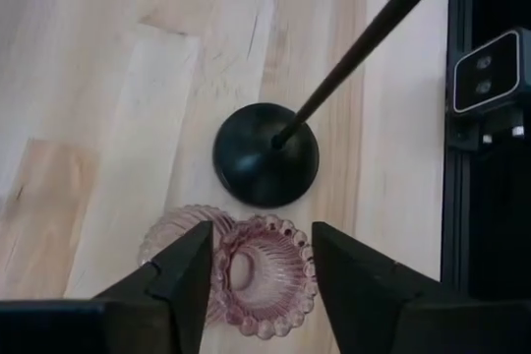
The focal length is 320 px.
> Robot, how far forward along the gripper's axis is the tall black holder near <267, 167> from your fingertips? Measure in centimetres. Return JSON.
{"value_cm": 11}
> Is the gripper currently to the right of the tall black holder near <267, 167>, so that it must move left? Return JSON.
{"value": false}
